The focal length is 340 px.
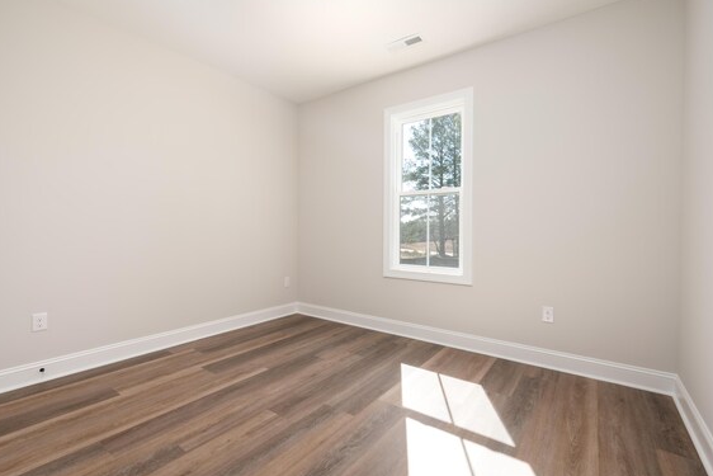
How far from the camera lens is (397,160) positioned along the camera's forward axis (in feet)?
12.0

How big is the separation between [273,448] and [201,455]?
34 cm

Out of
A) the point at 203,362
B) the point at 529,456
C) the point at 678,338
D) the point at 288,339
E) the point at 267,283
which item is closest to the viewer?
the point at 529,456

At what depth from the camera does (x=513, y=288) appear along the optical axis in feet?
9.41

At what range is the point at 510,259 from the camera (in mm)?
2883

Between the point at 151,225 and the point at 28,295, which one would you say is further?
the point at 151,225

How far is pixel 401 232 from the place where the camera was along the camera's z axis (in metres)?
3.67

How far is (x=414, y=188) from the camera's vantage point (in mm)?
3557

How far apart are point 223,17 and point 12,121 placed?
5.31 ft

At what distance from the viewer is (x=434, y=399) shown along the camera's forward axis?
86.3 inches

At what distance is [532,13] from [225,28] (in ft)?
7.80

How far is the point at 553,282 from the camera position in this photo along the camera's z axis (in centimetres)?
269

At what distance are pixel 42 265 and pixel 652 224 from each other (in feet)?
13.8

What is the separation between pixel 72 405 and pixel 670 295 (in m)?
3.85

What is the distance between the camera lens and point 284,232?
429cm

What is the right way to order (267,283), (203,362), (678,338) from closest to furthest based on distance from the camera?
(678,338) < (203,362) < (267,283)

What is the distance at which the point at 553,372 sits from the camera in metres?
2.59

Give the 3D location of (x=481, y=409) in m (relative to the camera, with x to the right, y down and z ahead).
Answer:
(0.75, 1.03, 2.06)

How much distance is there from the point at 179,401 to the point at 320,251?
2358 millimetres

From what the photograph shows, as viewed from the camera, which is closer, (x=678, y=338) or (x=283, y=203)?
(x=678, y=338)

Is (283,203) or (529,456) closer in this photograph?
(529,456)

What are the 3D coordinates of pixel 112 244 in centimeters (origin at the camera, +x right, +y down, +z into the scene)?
(-198, 5, 275)

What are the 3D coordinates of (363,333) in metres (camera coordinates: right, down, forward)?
(0.07, 1.00, 3.59)
